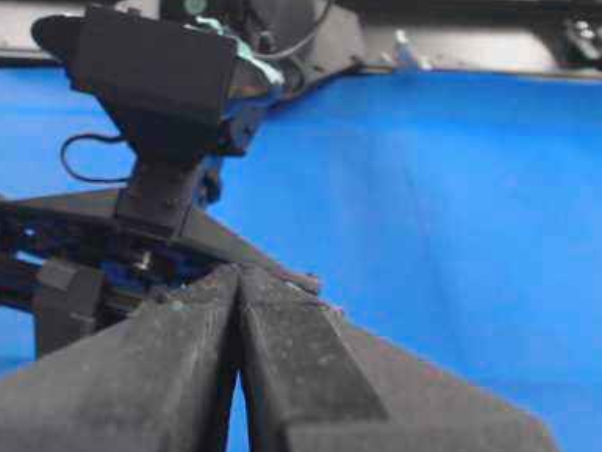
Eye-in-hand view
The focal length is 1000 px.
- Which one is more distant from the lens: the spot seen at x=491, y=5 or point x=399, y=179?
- The spot seen at x=491, y=5.
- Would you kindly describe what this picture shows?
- A blurry close-up shows dark mechanical parts and a gripper in front of a bright blue surface, with metallic-looking items along the top edge.
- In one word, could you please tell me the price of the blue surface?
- Unknown
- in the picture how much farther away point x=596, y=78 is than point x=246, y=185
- 12.2 centimeters.
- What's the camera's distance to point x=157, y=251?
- 35.7 centimeters.
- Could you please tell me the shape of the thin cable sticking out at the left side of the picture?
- A curved loop
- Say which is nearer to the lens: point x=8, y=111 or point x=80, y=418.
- Point x=80, y=418.
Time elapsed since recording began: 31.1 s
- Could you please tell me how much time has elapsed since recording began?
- 31.1 s
